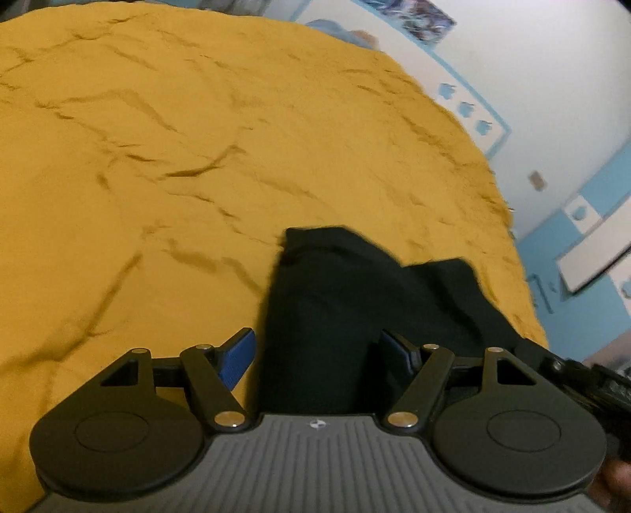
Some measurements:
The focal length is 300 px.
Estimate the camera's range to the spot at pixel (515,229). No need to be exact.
208 cm

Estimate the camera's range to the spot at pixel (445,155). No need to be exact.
120 cm

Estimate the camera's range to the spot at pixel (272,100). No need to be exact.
46 cm

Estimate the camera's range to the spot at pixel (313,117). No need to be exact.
52 cm

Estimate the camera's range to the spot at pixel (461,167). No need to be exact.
124 cm

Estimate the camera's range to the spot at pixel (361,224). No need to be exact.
37 cm

